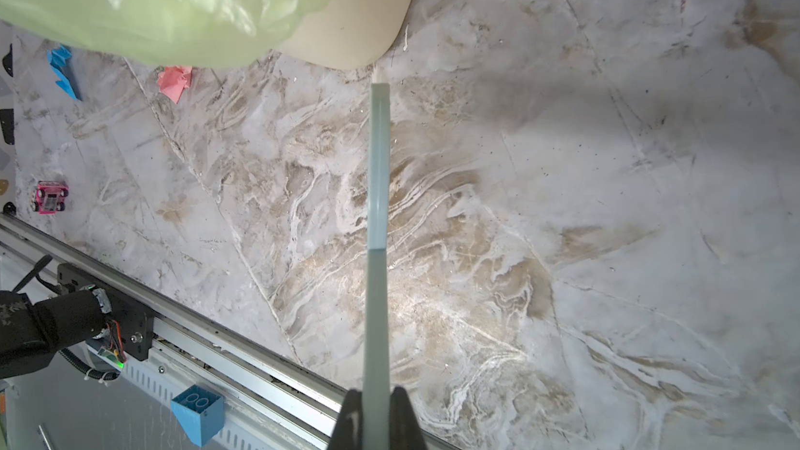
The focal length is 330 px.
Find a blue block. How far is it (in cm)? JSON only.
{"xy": [197, 408], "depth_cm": 37.1}
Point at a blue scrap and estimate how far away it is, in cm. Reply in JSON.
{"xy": [66, 79], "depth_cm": 42.9}
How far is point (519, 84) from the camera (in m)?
0.24
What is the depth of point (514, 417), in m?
0.26
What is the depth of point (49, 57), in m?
0.43
